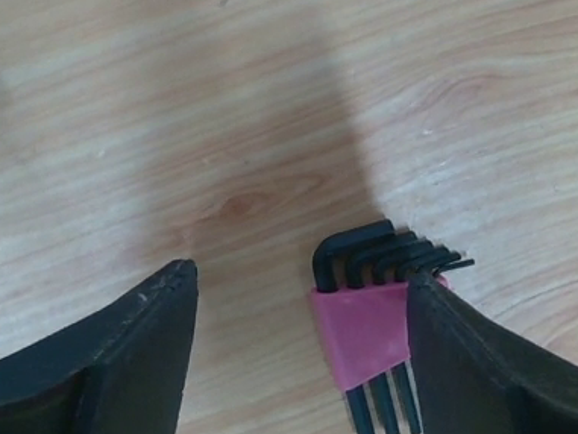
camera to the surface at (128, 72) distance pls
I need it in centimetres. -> 14.4 centimetres.
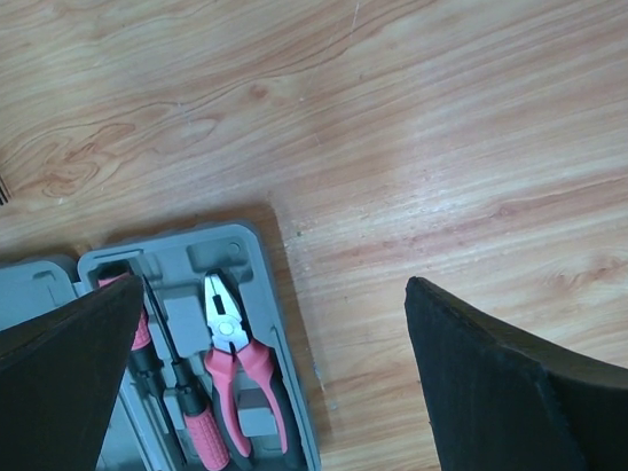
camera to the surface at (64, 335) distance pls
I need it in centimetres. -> 9.8 centimetres.
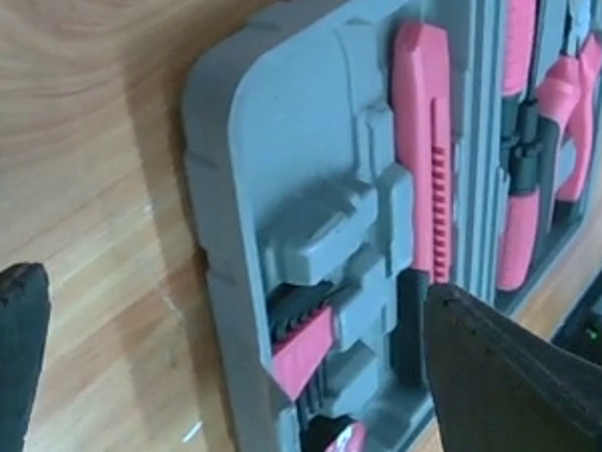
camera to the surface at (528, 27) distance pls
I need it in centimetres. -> 27.9 centimetres.
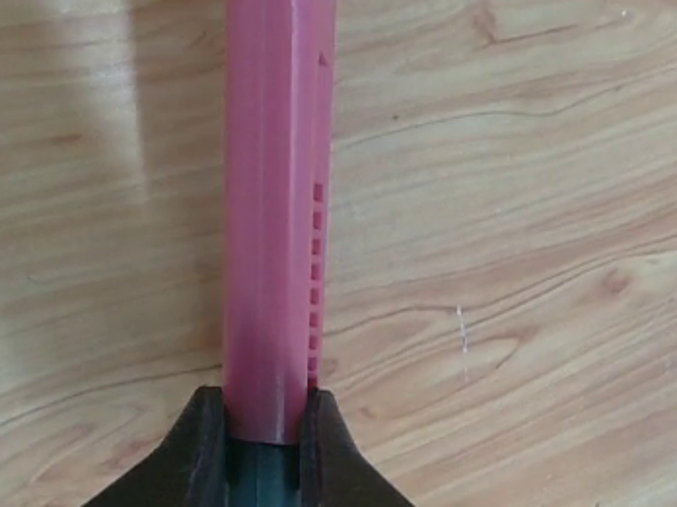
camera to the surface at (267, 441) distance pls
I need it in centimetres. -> 12.4 centimetres.
